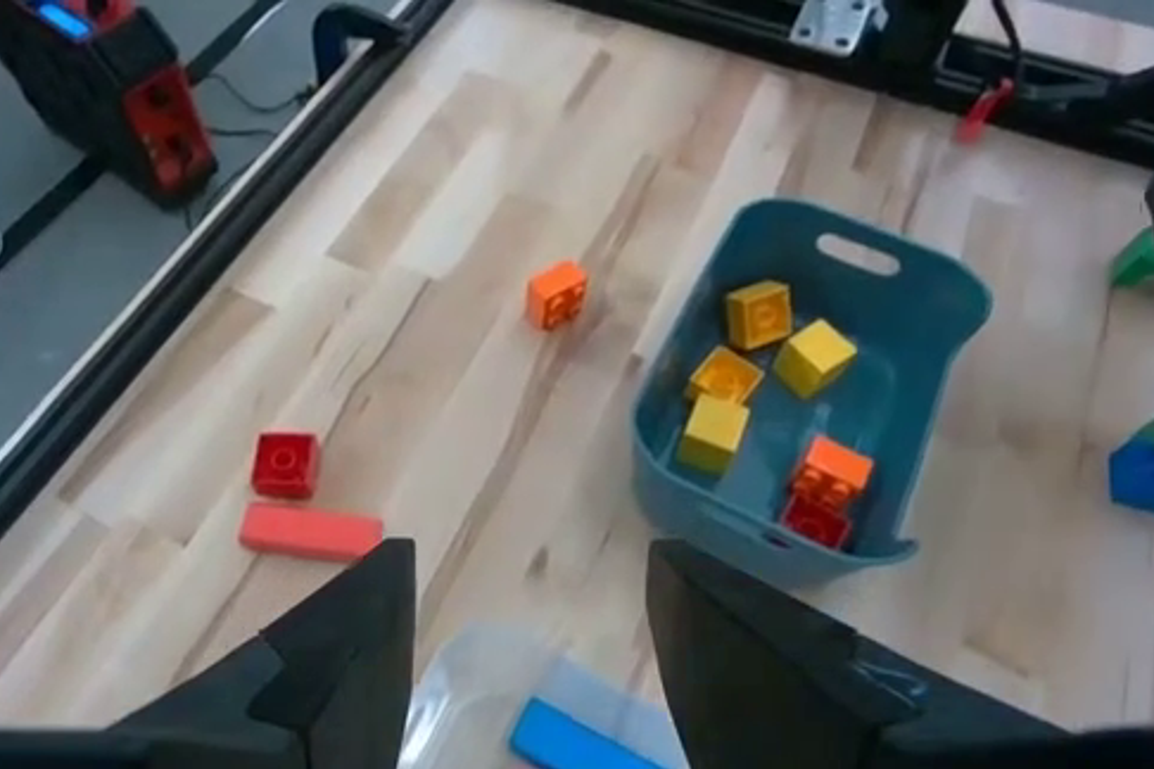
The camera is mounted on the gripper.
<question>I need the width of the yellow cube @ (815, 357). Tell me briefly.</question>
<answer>4.2 cm</answer>
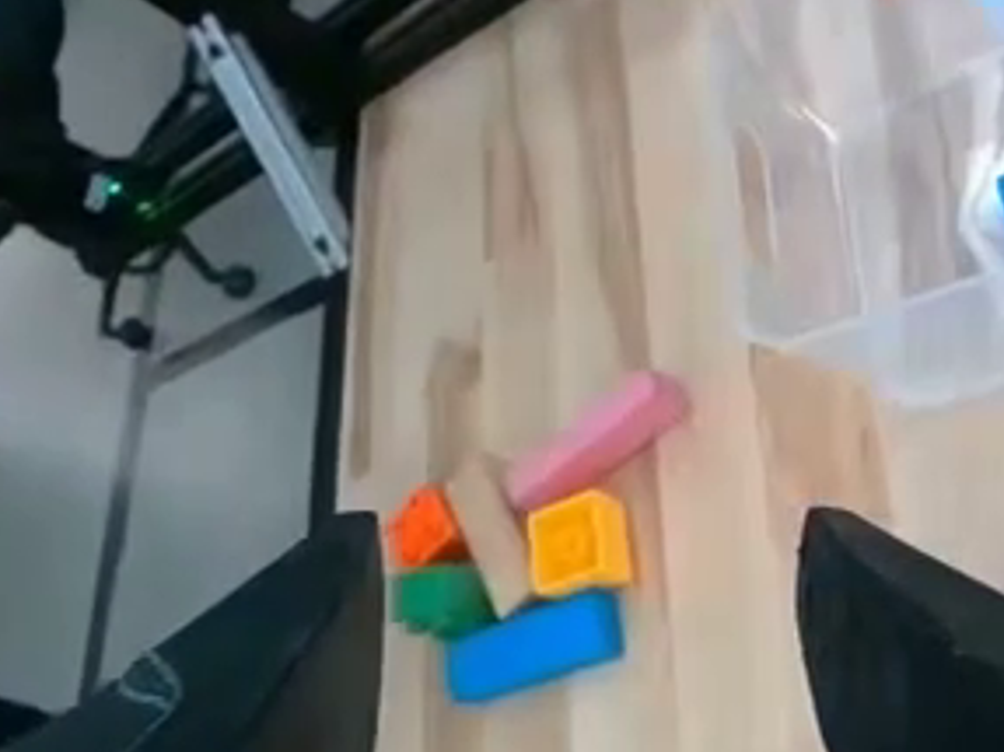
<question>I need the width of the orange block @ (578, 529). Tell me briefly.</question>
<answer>3.8 cm</answer>
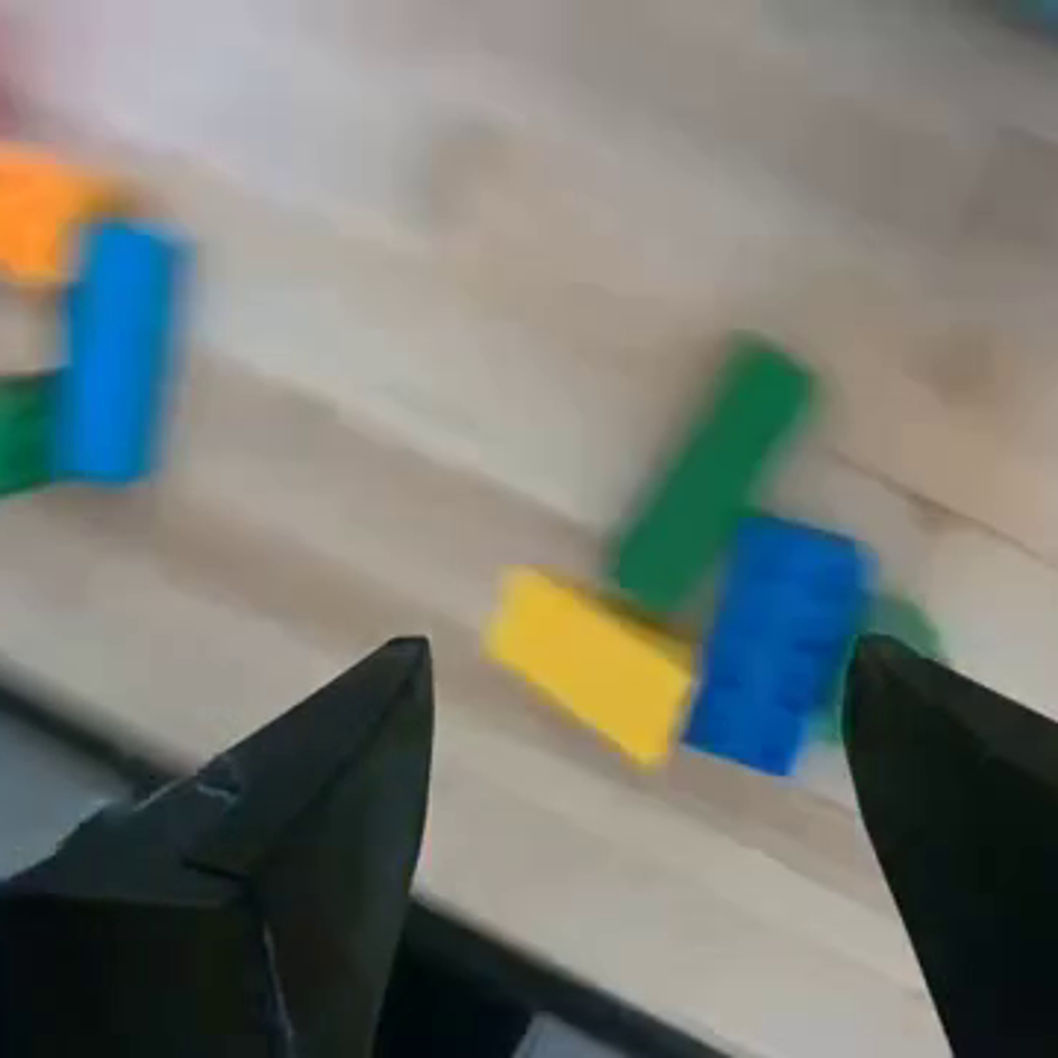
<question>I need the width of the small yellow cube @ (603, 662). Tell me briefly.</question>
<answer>3.0 cm</answer>
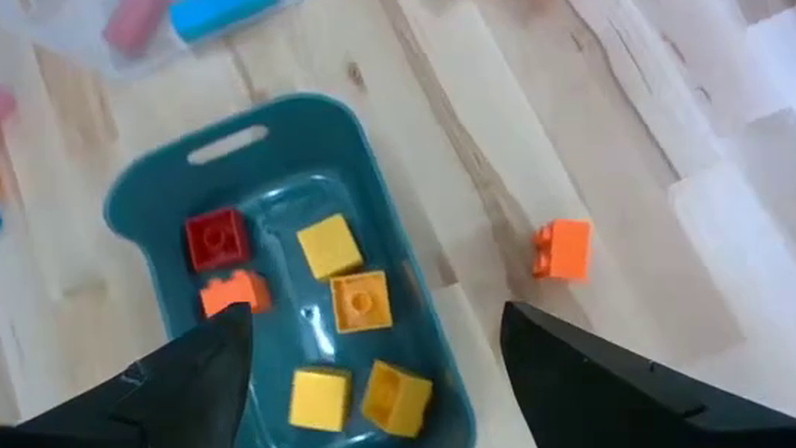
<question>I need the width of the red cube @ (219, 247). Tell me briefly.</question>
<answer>3.6 cm</answer>
